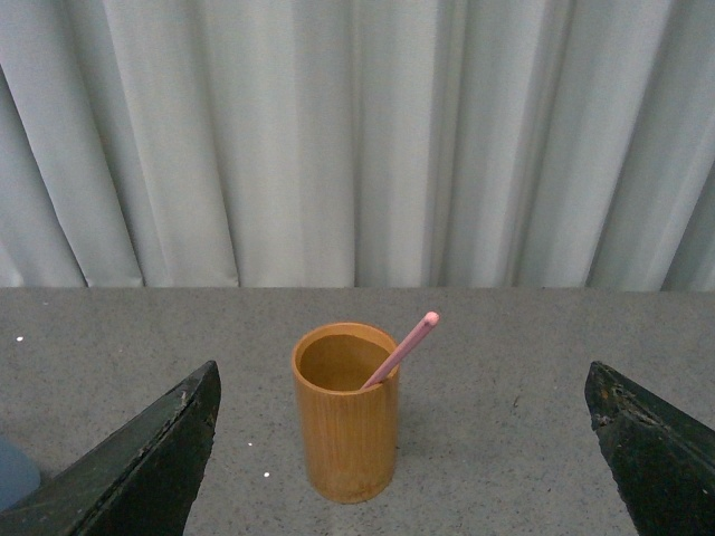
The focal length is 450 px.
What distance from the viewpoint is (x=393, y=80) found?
1.770 feet

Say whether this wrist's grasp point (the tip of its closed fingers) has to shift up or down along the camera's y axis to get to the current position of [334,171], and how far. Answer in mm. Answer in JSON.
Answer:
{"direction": "up", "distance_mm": 154}

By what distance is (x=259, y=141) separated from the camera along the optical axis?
0.572m

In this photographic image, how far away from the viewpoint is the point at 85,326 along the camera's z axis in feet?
1.893

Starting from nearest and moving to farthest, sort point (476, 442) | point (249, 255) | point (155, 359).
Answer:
point (476, 442), point (155, 359), point (249, 255)

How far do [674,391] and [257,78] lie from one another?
596mm

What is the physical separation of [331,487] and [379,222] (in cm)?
38.2

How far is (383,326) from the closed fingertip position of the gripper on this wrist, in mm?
482

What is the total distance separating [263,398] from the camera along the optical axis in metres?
0.472

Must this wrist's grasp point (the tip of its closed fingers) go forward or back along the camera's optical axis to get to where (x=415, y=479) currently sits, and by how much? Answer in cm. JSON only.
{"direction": "forward", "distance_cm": 29.0}

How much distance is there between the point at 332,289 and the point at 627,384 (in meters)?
0.573

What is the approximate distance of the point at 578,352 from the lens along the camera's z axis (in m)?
0.537

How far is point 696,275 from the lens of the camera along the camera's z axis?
2.223 feet

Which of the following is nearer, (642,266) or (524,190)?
(524,190)

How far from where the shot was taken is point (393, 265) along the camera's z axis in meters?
0.668

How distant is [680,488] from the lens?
2.91 inches

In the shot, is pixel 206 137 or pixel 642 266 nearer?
pixel 206 137

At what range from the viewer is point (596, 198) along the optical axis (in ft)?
1.970

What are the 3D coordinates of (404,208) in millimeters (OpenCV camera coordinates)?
(65, -90, 614)

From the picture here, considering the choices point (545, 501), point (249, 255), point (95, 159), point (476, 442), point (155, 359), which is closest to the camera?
point (545, 501)

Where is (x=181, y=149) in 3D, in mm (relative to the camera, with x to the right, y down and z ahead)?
(-217, -152, 543)

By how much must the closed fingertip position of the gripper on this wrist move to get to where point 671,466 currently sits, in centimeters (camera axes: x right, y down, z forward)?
(4.6, 1.1, -2.5)

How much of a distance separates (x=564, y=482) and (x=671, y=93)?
49.6 cm

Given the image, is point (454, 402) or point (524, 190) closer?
point (454, 402)

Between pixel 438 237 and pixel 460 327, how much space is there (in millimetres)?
156

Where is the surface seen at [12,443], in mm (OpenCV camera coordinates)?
(-334, 165, 426)

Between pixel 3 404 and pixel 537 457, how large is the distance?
54.5cm
